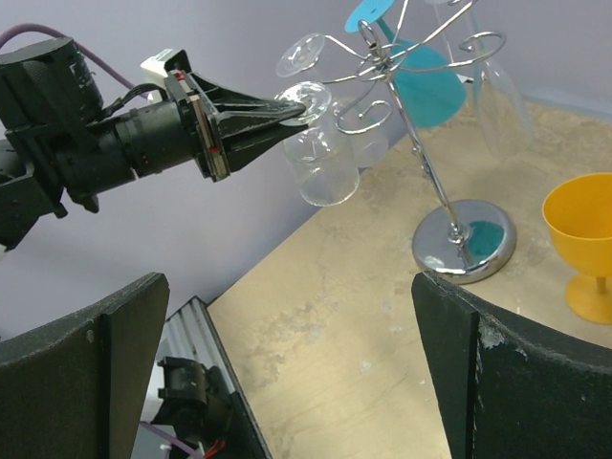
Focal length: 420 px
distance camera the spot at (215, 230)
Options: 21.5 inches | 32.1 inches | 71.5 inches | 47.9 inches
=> 32.1 inches
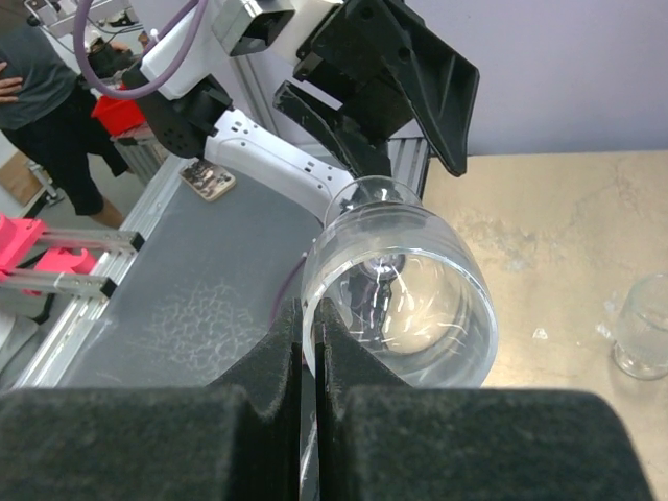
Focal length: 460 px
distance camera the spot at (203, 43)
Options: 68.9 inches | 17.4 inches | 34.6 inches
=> 17.4 inches
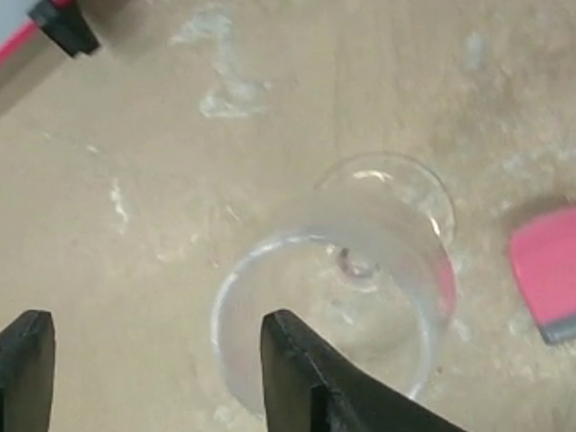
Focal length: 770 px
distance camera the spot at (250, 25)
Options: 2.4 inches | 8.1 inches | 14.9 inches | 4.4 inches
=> 14.9 inches
